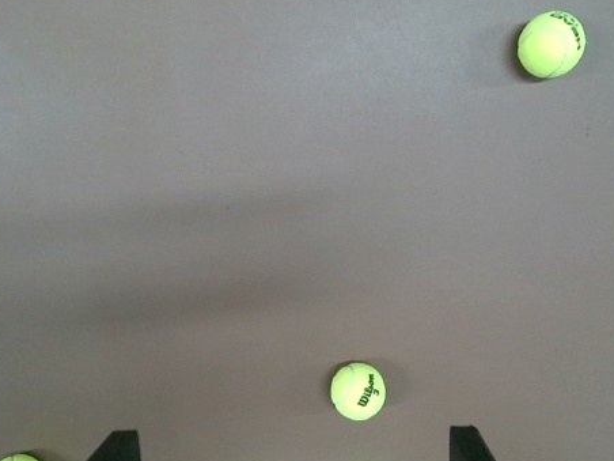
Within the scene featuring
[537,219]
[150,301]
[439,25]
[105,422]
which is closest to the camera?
[439,25]

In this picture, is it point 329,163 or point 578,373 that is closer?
point 329,163

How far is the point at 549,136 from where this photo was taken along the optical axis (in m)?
0.60

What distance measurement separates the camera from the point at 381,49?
22.87 inches

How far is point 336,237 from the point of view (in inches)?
24.97

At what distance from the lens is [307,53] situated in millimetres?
585

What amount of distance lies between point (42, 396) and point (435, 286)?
0.53m

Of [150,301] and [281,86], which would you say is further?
[150,301]

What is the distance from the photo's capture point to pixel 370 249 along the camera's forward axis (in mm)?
637

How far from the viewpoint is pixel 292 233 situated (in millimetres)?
635

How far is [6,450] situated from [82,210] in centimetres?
36.4

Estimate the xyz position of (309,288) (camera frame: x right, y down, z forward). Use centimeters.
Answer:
(0.3, 7.3, 65.2)

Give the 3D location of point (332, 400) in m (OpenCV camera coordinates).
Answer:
(0.034, 0.225, 0.689)

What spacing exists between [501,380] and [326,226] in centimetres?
31.0

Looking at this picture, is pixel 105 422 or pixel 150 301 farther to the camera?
pixel 105 422

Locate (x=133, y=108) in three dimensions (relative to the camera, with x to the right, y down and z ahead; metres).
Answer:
(-0.195, -0.138, 0.605)

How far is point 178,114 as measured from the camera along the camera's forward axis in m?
0.60

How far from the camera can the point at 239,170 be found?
0.62 m

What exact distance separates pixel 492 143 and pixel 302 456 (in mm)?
478

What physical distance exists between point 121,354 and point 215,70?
14.72 inches

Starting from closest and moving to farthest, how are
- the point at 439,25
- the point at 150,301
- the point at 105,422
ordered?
1. the point at 439,25
2. the point at 150,301
3. the point at 105,422

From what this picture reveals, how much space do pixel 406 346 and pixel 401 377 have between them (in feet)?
0.15

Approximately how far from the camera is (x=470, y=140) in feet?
1.97
